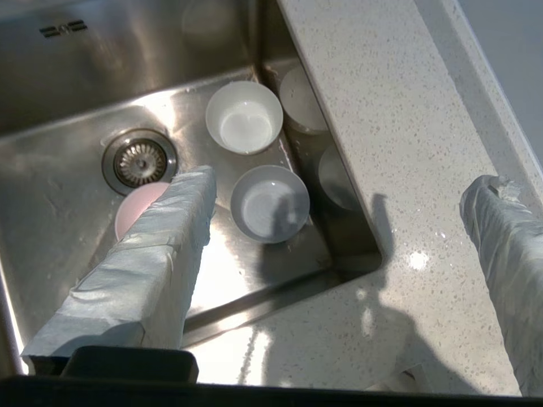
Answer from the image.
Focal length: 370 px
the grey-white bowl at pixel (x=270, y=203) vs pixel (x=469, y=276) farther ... The grey-white bowl at pixel (x=270, y=203)
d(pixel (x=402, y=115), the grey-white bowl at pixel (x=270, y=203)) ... 28.3 cm
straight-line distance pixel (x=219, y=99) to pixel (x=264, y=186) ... 16.5 cm
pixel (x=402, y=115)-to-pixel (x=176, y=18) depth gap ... 10.1 cm
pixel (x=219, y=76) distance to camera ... 66.3 cm
